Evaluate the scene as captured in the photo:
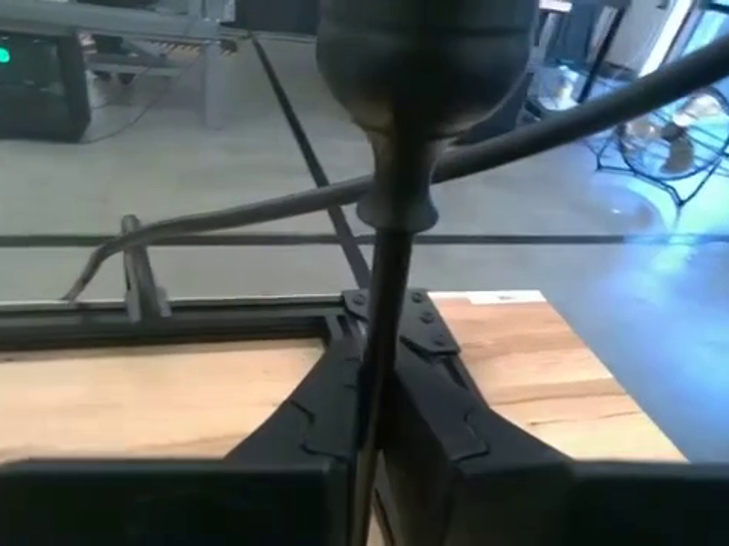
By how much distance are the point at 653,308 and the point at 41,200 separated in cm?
239.3

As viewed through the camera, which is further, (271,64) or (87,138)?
(271,64)

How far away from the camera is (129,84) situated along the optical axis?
3.042m

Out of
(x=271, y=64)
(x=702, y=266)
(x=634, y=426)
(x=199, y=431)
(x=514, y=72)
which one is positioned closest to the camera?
(x=514, y=72)

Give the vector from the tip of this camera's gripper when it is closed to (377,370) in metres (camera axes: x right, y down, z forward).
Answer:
(0.001, -0.002, -0.022)

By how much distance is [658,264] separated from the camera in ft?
7.349

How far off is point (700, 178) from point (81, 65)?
3.462 m

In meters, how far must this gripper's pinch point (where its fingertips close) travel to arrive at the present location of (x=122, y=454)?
0.182

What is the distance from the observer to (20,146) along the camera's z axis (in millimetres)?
2185

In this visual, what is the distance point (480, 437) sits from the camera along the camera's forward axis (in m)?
0.065

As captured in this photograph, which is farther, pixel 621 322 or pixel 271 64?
pixel 271 64

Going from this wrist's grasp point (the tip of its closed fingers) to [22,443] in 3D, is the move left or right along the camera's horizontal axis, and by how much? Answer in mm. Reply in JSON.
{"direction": "left", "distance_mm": 165}

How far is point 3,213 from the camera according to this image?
1.753 meters

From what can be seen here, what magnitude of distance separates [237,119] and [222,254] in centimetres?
140.4

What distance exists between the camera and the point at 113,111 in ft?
8.808

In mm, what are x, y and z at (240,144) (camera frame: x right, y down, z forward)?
(-660, -680, 2592)

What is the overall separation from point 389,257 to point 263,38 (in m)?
4.638

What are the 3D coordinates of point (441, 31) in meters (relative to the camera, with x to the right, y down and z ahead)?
(0.010, -0.031, 0.064)

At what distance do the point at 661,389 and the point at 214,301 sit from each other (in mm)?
1661

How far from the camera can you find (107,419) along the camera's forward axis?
0.242 metres

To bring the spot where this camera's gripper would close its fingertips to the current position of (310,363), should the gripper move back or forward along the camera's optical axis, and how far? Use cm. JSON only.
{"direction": "forward", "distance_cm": 19.2}

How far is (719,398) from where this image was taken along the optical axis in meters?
1.605

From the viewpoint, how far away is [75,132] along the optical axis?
2.360 meters

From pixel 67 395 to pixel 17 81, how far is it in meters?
2.580

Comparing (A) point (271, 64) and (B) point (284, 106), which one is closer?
(B) point (284, 106)

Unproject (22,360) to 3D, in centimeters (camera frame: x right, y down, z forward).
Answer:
(-19.1, 4.9, 26.0)

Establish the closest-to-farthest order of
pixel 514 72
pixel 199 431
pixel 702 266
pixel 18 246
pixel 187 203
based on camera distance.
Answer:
pixel 514 72, pixel 199 431, pixel 18 246, pixel 187 203, pixel 702 266
